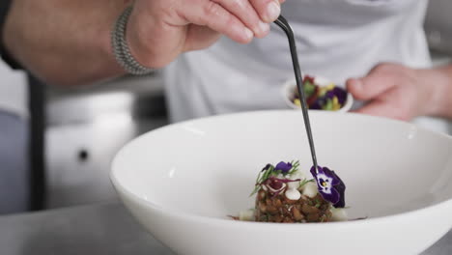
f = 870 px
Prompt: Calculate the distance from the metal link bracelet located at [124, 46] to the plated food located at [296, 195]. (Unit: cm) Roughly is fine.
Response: Approximately 28 centimeters.

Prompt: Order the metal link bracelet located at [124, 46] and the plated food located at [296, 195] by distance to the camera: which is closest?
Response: The plated food.

